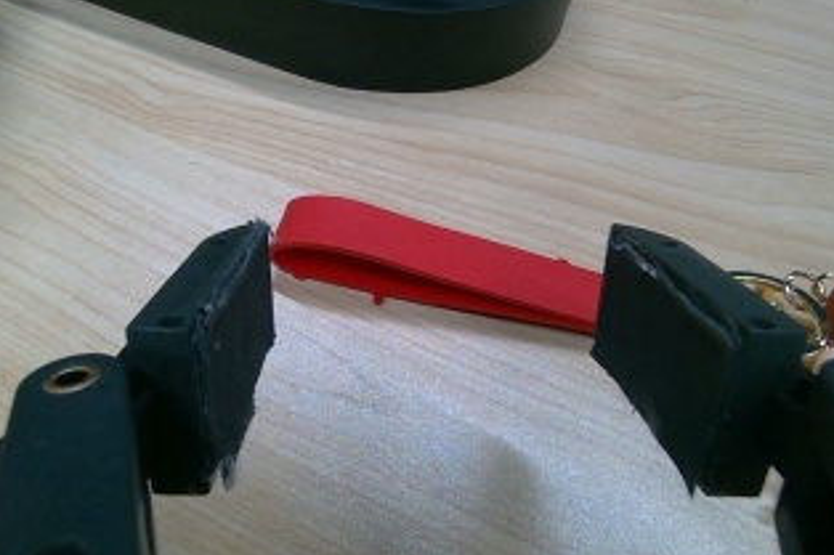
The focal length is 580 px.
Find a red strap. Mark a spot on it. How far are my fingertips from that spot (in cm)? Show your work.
Where the fingertips would meet: pixel (435, 277), depth ≈ 11.2 cm
Red strap: pixel (354, 245), depth ≈ 13.4 cm
Ahead = object depth − fingertip depth = 13.4 − 11.2 = 2.2 cm
Right of the fingertips ≈ -1.7 cm
Down from the fingertips ≈ -0.6 cm
Total distance = √(ahead² + right² + down²) = √(2.2² + (-1.7)² + (-0.6)²) = 2.8 cm
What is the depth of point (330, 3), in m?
0.175
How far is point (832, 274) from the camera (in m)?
0.158
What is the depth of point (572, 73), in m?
0.213
